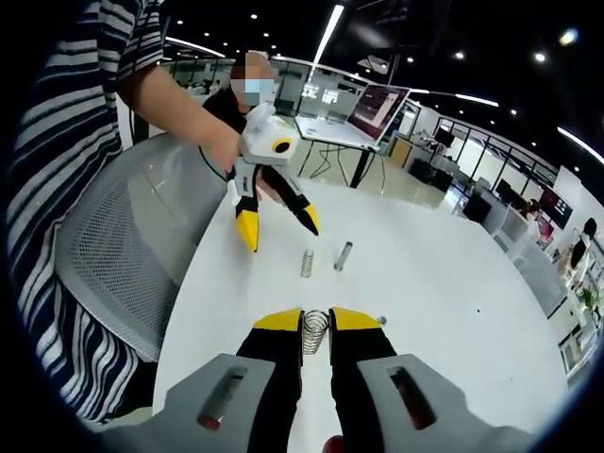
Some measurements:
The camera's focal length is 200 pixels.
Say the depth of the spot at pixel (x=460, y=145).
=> Roughly 4.10 m.
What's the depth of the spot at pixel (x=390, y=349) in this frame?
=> Roughly 0.06 m.
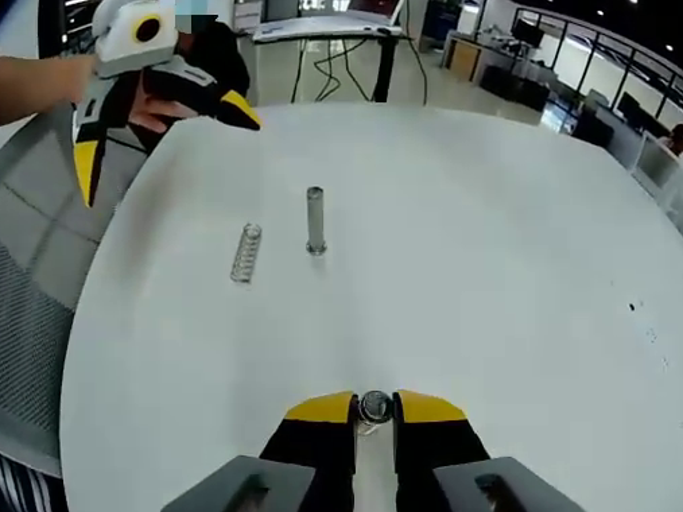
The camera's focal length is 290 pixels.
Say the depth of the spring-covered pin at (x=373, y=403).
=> Roughly 0.12 m.
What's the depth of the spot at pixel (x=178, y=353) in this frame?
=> Roughly 0.17 m.
